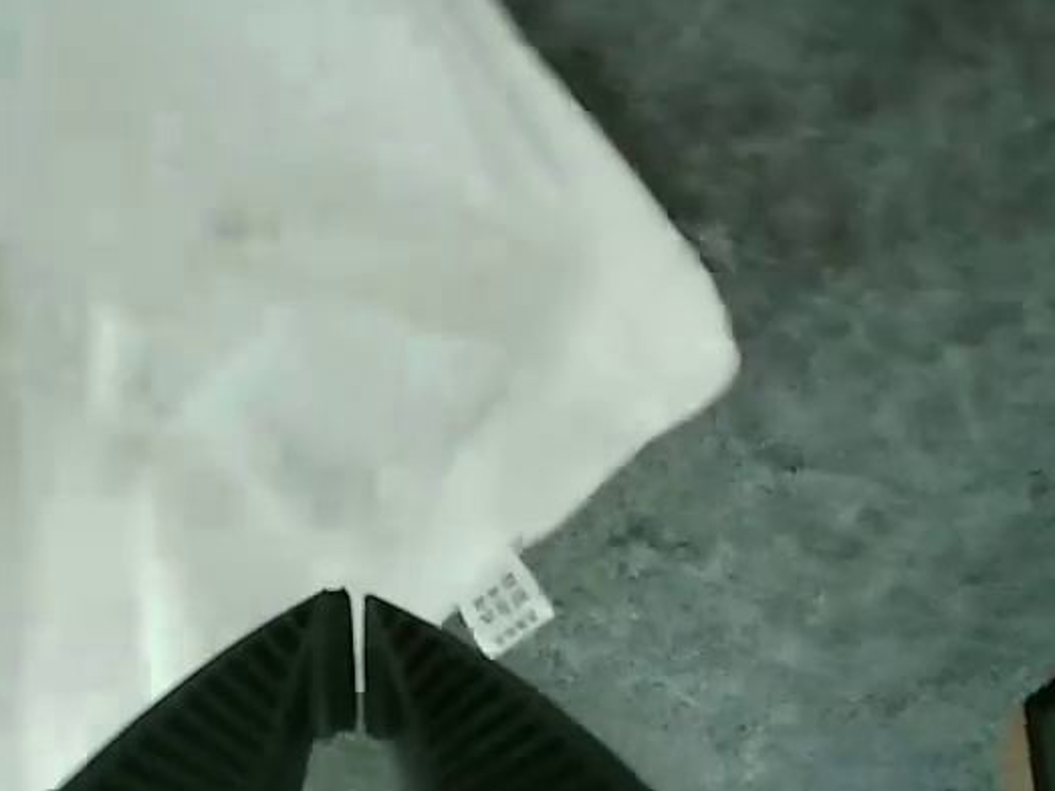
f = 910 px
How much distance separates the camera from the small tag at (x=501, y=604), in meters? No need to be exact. 0.18 m from the camera.
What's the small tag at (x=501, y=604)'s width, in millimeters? Probably around 16 mm.
